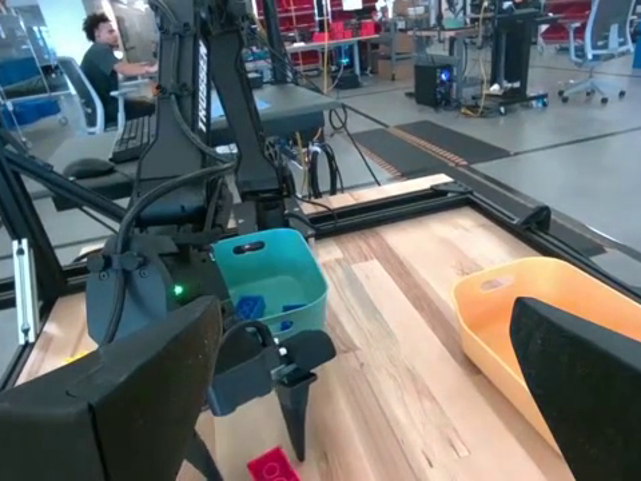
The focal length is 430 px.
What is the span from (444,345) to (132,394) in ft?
1.56

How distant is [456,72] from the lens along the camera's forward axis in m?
4.82

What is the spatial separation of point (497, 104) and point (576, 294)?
4637 mm

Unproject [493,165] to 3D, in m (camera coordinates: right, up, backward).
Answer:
(1.323, 0.577, -3.284)

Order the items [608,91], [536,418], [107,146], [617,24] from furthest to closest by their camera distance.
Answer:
1. [608,91]
2. [617,24]
3. [107,146]
4. [536,418]

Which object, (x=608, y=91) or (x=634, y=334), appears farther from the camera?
(x=608, y=91)

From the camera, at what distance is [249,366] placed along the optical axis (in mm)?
312

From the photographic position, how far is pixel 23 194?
0.62 meters

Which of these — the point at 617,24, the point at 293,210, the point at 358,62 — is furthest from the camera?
the point at 358,62

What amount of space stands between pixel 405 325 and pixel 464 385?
0.11 m

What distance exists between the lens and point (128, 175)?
1.03 metres

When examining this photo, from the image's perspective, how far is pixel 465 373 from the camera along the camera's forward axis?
1.504ft

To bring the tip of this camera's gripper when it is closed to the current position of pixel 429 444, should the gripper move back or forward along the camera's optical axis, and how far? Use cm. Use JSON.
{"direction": "forward", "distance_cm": 27.9}

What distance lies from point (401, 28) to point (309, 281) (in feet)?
18.26

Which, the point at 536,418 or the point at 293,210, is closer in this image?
the point at 536,418

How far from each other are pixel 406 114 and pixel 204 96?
483.6cm

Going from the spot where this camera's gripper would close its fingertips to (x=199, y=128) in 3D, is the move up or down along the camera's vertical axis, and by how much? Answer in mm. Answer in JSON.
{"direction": "up", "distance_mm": 116}

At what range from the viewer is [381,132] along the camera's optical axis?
14.485ft

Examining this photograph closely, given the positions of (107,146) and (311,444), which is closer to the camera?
(311,444)

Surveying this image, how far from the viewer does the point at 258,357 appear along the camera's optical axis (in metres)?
0.32

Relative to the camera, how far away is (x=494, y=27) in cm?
432.9

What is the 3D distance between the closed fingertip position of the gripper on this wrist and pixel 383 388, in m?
0.37

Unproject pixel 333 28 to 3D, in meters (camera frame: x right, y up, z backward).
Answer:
(0.158, 2.620, -5.351)

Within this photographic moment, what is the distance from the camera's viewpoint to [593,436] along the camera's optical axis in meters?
0.08

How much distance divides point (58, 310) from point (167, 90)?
455 mm

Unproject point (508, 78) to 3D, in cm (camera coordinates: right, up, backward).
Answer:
(198.3, 171.5, -452.5)

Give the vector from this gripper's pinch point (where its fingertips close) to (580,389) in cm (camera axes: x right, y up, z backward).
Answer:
(3.6, -0.9, 2.9)
